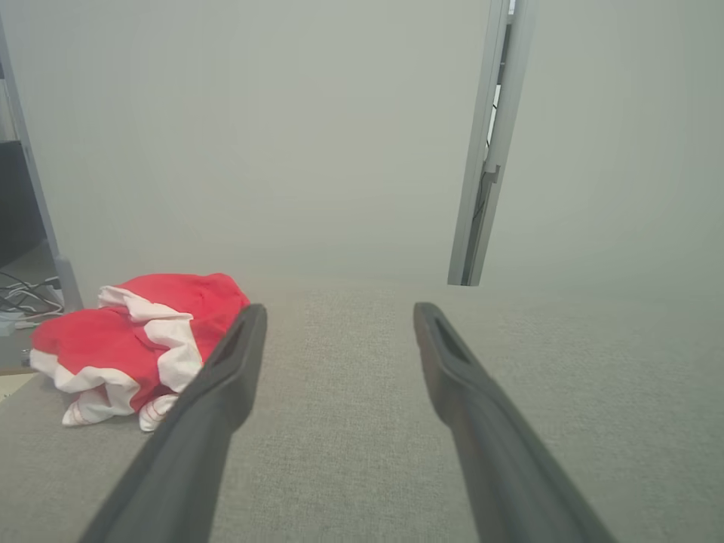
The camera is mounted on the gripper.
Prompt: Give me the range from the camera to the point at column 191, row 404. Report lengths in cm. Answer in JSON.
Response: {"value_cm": 6.9}

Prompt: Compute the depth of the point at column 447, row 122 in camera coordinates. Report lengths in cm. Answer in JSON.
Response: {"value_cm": 71.7}

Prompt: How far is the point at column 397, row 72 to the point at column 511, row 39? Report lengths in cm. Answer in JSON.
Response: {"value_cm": 21.1}

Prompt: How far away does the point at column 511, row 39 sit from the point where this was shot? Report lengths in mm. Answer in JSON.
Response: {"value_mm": 666}

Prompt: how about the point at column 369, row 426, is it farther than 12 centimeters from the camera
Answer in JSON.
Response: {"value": true}

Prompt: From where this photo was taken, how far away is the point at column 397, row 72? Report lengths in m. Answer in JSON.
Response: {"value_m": 0.687}

